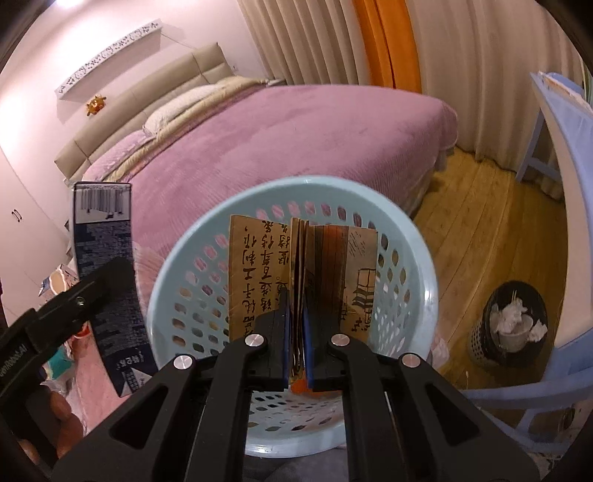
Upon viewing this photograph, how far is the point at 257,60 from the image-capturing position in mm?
1939

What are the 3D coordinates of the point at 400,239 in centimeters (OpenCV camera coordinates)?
(8.6, -0.1, 17.4)

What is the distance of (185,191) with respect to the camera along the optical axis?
0.72 meters

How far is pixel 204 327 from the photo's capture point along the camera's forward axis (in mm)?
250

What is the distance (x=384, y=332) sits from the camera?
212 millimetres

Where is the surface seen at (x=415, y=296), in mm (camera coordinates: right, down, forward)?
(85, 40, 145)

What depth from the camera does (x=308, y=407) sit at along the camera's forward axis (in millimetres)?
215

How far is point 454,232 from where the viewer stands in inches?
33.72

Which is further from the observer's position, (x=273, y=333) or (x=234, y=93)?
(x=234, y=93)

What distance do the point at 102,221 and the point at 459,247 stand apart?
1081 mm

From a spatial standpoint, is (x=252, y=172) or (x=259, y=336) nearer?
(x=259, y=336)

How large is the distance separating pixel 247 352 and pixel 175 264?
7.94 inches

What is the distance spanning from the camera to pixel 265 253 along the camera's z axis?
100 mm

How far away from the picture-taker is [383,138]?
0.58 meters

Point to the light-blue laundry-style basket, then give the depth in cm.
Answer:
(406, 247), 16.7 cm

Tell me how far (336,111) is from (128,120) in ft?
5.99

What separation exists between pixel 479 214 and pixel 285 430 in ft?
3.96

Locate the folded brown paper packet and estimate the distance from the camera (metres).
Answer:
(301, 277), 0.102 metres

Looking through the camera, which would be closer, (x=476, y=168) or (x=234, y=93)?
(x=476, y=168)
